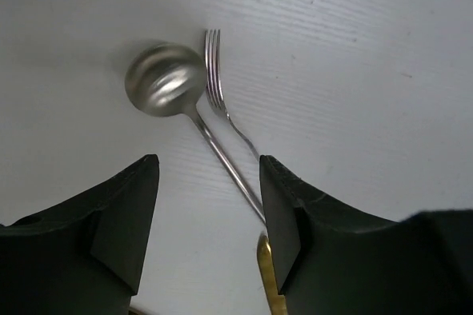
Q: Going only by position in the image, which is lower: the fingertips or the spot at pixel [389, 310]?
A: the spot at pixel [389, 310]
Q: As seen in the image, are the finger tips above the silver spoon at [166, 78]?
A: no
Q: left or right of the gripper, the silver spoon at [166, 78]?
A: left
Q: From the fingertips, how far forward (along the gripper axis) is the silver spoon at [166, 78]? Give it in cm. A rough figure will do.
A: 5
